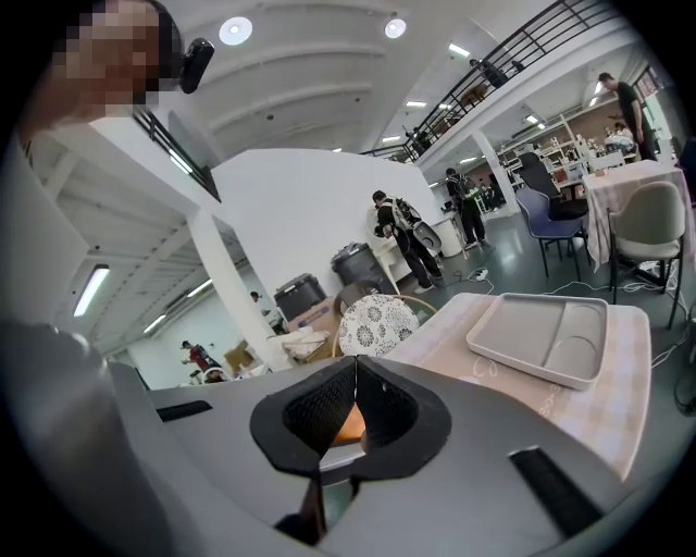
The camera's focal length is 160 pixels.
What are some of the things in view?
A divided tray, tables with checked cloths, chairs, people, black bins, ceiling lights and a gripper

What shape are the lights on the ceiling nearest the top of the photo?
Round

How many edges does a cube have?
Twelve

camera to the spot at (399, 283) distance pls
A rough figure will do.
Approx. 3.0m.

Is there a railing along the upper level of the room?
Yes, a dark railing runs along the upper level.

